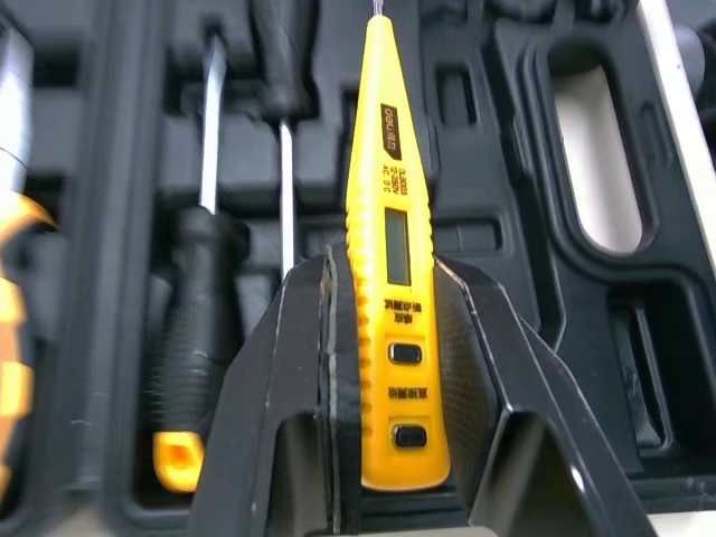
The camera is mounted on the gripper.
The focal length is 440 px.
Query: depth of the yellow tester at (x=394, y=269)
Result: Approx. 8.3cm.
Query: Pixel (x=71, y=346) — depth?
Result: Approx. 12.1cm.
Query: Depth reading at pixel (x=122, y=234)?
Result: Approx. 12.9cm.
Query: Between pixel (x=631, y=320) and pixel (x=87, y=455), which is nearer the lens?
Result: Pixel (x=87, y=455).
